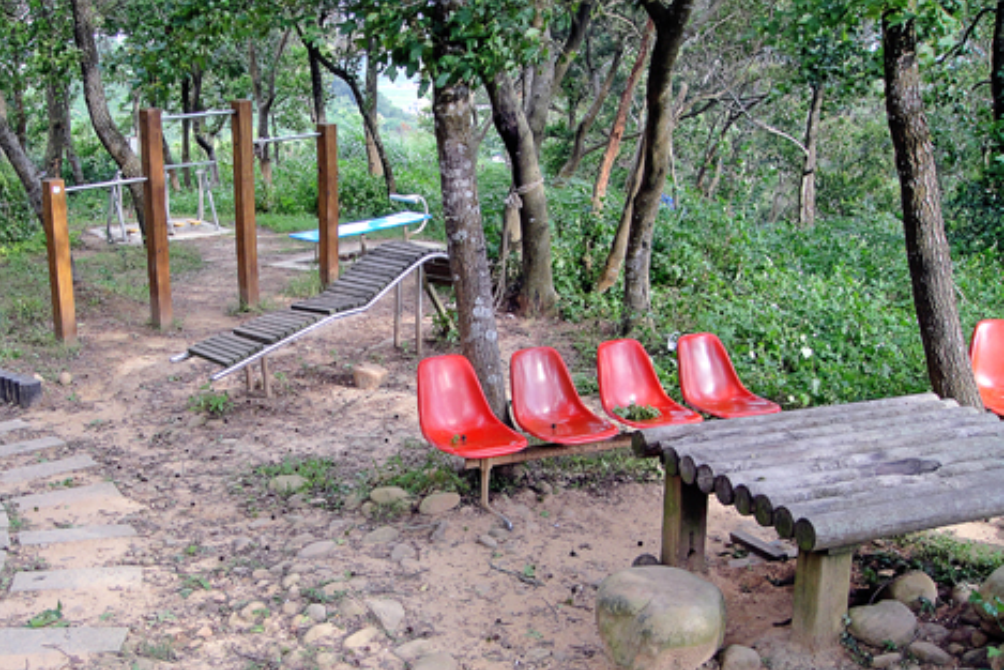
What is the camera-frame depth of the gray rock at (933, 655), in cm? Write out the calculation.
Edges: (910, 643), (948, 665)
True size across the view ≈ 14.4 cm
Size in the image = √((948 − 910)² + (665 − 643)²) = 44 px
Focal length ≈ 1000 px
Depth = focal length × true size ÷ size in the image = 1000 × 14.4 ÷ 44 = 327.3 cm
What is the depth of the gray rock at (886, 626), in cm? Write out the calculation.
Edges: (846, 625), (917, 625)
True size across the view ≈ 24.5 cm
Size in the image = 917 − 846 = 71 px
Depth = focal length × true size ÷ size in the image = 1000 × 24.5 ÷ 71 = 345.1 cm
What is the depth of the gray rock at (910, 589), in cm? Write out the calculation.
Edges: (883, 592), (937, 592)
True size across the view ≈ 20.1 cm
Size in the image = 937 − 883 = 54 px
Depth = focal length × true size ÷ size in the image = 1000 × 20.1 ÷ 54 = 372.2 cm
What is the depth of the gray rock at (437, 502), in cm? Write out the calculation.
Edges: (419, 503), (459, 503)
True size across the view ≈ 19.6 cm
Size in the image = 459 − 419 = 40 px
Depth = focal length × true size ÷ size in the image = 1000 × 19.6 ÷ 40 = 490.0 cm
